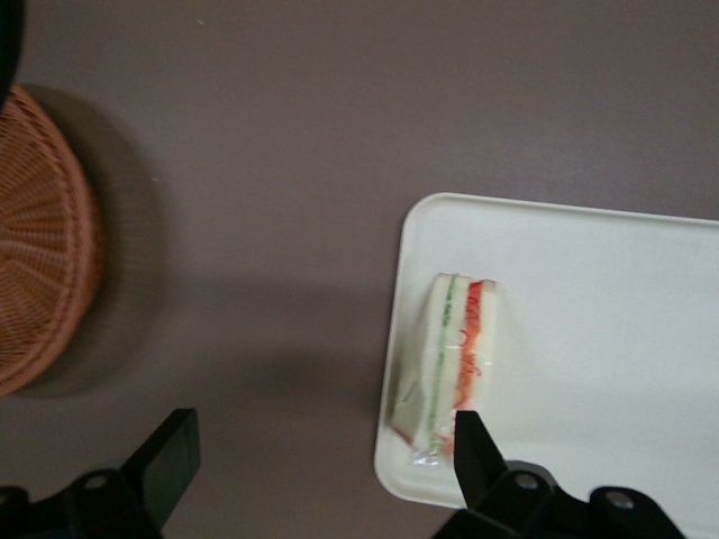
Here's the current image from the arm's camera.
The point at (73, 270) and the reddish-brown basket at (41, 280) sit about 8.1 centimetres from each other.
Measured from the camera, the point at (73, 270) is 34.5 centimetres away.
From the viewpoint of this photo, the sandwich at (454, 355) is 31.6 centimetres away.
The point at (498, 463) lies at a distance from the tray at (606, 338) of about 28.6 centimetres.
